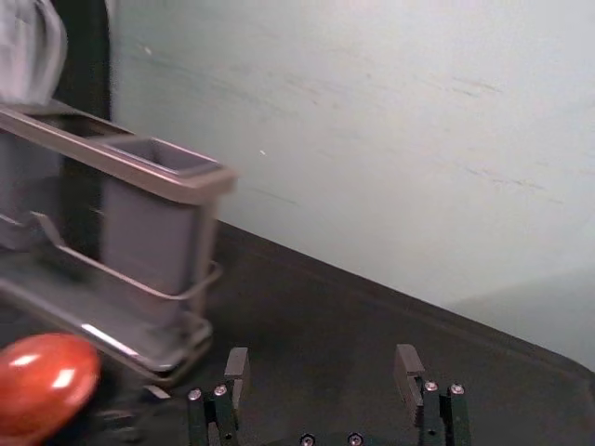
* **depth reading for pixel (114,321):** 12.0 in.
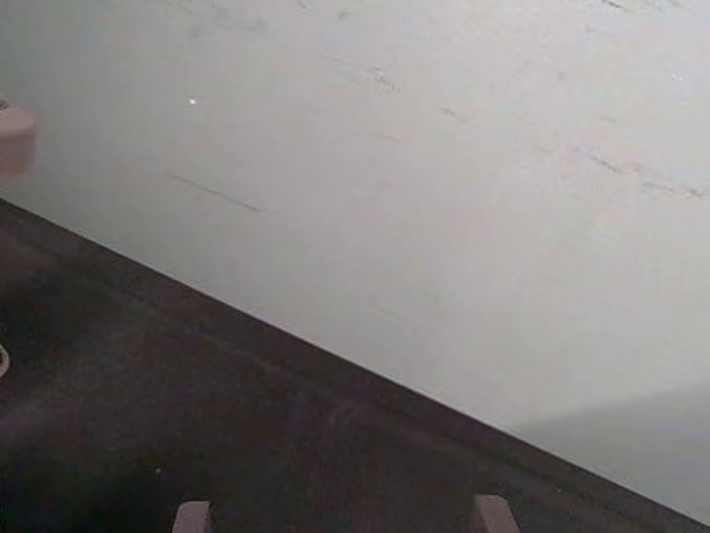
* **depth reading for pixel (37,368):** 12.6 in.
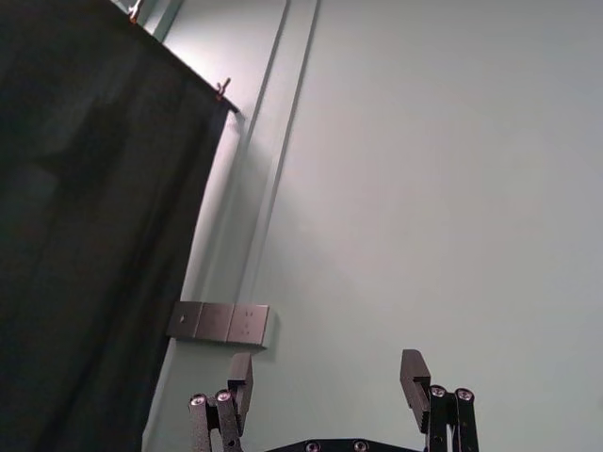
* **depth reading for pixel (442,24):** 41.8 in.
